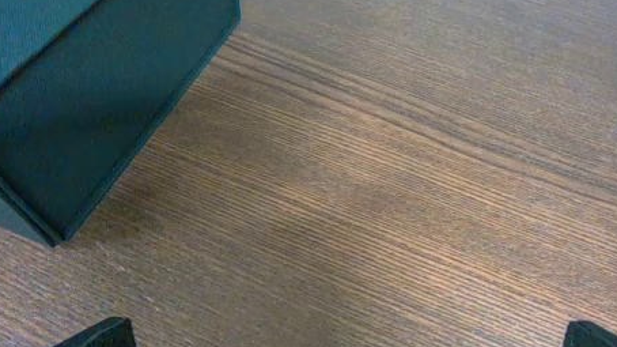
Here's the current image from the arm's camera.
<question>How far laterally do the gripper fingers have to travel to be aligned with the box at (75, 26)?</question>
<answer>Left 4.2 inches</answer>
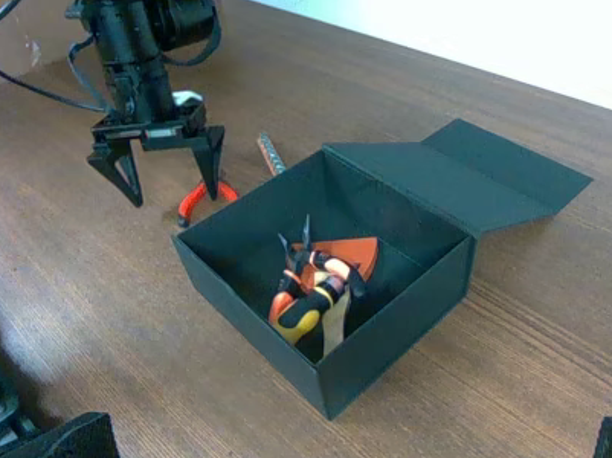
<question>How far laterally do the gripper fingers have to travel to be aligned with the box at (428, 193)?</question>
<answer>Right 2.7 inches</answer>
